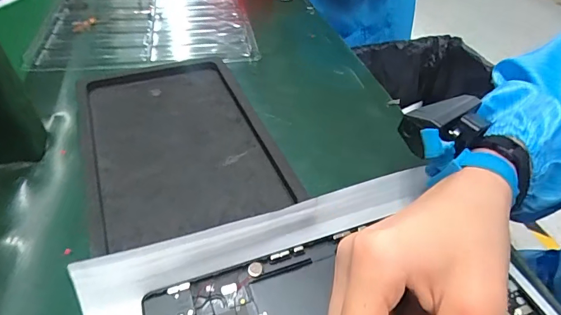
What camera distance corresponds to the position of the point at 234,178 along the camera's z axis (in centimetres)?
32.6

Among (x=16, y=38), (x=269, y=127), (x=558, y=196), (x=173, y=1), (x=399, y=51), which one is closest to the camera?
(x=558, y=196)

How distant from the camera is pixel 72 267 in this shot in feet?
0.749

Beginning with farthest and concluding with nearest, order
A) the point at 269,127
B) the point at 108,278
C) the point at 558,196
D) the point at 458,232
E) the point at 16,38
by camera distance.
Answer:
the point at 16,38, the point at 269,127, the point at 558,196, the point at 108,278, the point at 458,232

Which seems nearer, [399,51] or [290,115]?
[290,115]

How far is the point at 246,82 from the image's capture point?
441 mm

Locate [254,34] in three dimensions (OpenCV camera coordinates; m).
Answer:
(-0.035, -0.165, 0.514)

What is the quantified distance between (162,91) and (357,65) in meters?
0.240

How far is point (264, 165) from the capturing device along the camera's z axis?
33.5cm

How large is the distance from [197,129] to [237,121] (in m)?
0.040

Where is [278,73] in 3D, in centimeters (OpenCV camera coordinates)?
(-0.2, -9.9, 45.2)

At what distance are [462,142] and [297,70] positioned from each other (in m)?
0.232

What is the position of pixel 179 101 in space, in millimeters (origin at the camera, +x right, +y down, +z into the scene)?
(-105, -58, 401)

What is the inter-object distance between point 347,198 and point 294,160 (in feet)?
0.252

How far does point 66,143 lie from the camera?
1.136ft

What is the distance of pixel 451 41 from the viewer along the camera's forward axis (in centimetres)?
81.0

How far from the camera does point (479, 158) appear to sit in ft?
0.856

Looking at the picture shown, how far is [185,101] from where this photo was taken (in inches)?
15.87

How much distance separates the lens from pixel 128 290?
248 mm

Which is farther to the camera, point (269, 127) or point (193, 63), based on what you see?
point (193, 63)

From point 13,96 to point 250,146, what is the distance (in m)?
0.190

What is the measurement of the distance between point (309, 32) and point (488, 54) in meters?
2.306

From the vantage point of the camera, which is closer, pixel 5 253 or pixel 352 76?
pixel 5 253
